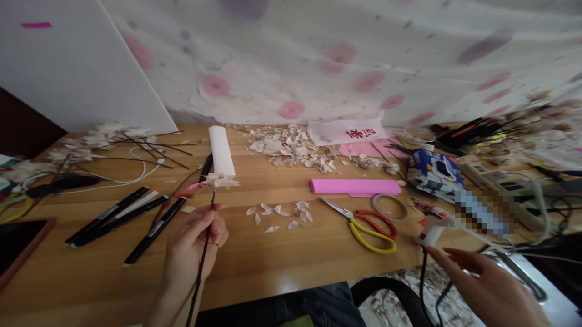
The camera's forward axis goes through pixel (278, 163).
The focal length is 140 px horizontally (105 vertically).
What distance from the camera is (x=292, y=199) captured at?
1.162ft

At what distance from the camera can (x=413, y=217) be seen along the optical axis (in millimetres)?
361

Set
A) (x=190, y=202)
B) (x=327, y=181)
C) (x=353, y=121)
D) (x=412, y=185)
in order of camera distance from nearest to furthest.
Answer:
(x=190, y=202) < (x=327, y=181) < (x=412, y=185) < (x=353, y=121)

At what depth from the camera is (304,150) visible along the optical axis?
460 millimetres

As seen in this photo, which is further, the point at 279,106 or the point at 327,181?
the point at 279,106

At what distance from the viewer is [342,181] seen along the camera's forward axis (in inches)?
15.37

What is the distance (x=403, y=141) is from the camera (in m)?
0.583

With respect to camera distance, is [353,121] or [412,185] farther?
[353,121]

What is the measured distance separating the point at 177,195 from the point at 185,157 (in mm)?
145

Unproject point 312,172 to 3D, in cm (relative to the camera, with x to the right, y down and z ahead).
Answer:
(10.1, 3.4, 42.3)

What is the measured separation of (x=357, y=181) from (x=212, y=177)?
0.366 m

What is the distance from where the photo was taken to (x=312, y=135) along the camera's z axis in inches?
21.19

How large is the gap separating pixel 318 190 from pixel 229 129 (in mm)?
405

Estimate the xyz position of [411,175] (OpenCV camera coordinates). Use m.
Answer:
(0.404, 0.046, 0.435)

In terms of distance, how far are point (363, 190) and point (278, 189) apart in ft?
0.775

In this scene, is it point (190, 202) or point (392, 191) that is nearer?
point (190, 202)

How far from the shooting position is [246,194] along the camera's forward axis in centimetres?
35.0

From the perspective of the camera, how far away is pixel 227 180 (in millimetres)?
214

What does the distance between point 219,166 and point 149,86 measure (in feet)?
0.975

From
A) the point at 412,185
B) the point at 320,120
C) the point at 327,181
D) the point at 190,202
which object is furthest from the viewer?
the point at 320,120

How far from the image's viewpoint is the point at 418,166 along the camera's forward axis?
435mm

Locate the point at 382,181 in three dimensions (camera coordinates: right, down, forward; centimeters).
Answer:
(29.8, 6.8, 40.7)

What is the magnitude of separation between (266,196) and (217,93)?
1.342ft
